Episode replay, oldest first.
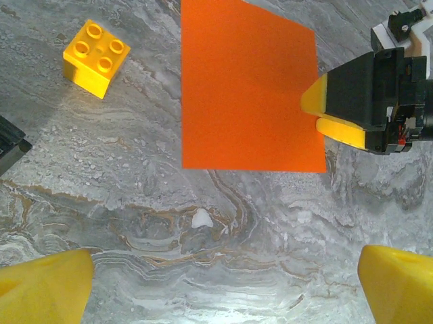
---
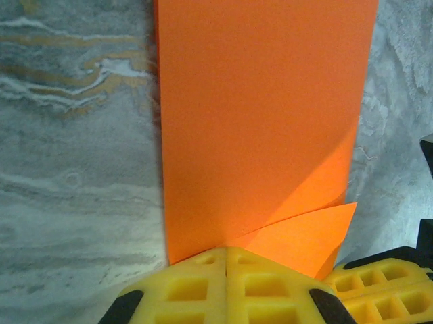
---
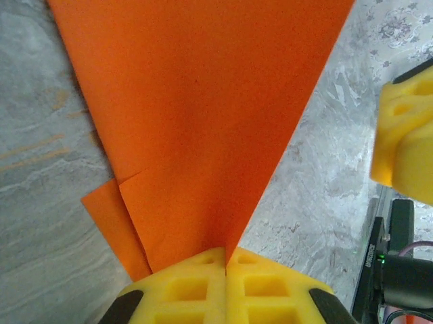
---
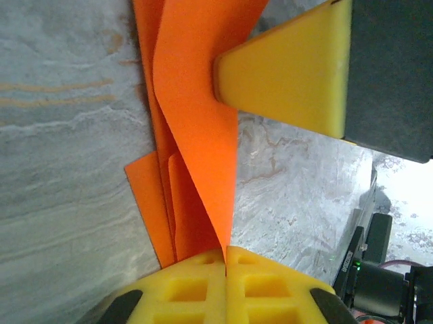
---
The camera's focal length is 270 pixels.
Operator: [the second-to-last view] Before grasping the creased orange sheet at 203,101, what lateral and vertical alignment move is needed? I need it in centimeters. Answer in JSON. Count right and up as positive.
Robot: {"right_cm": -0.7, "up_cm": 5.2}
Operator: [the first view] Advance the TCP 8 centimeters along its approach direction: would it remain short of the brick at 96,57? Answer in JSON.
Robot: {"answer": true}
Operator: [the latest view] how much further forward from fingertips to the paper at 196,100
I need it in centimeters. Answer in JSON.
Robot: {"answer_cm": 1.1}
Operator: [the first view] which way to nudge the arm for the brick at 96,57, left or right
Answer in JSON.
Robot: {"answer": "left"}
